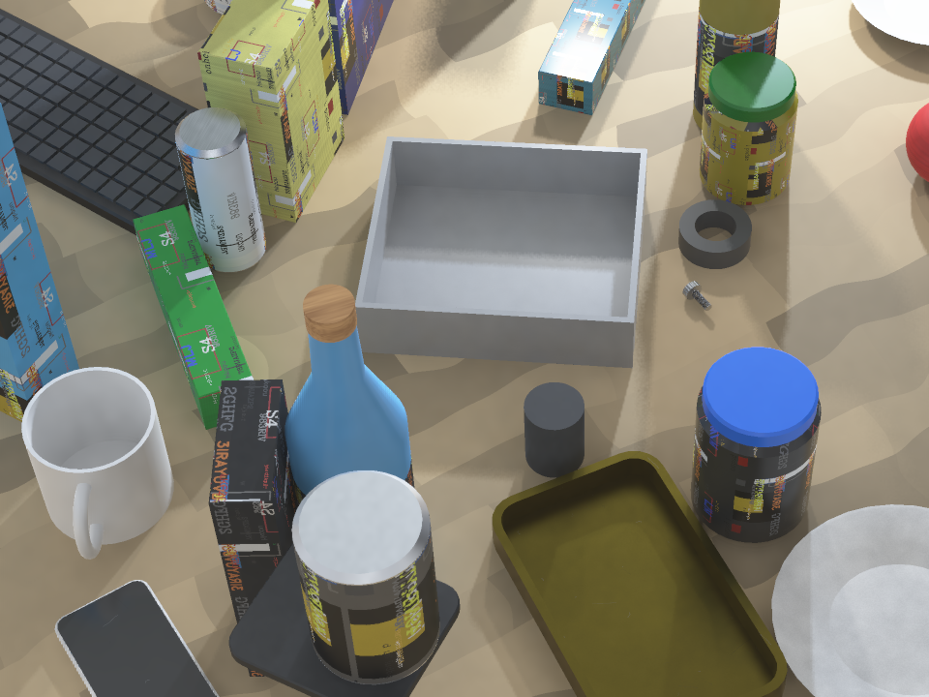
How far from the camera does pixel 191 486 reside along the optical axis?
148.4 centimetres

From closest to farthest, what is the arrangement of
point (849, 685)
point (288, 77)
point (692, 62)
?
point (849, 685) < point (288, 77) < point (692, 62)

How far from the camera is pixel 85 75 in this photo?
1.741m

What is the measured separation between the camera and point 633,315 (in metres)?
1.500

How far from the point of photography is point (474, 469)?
1.482 m

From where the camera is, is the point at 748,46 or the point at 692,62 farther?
the point at 692,62

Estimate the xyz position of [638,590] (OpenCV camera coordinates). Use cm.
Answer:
(11.8, 16.5, 140.8)

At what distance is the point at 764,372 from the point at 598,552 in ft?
0.572

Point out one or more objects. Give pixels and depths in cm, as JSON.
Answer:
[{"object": "mug", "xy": [95, 437], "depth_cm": 150.2}, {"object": "can", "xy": [368, 576], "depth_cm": 108.0}]

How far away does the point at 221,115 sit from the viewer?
1534 mm

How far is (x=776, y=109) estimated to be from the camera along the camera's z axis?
5.112ft

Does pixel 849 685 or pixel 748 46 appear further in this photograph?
pixel 748 46

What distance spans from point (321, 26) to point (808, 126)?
40.8 centimetres

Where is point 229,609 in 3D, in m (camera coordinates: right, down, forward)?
(-0.161, 0.178, 1.416)

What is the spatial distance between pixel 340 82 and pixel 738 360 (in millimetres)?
481

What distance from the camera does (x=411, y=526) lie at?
3.602 feet

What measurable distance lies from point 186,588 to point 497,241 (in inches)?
15.03

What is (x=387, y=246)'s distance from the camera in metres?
1.620
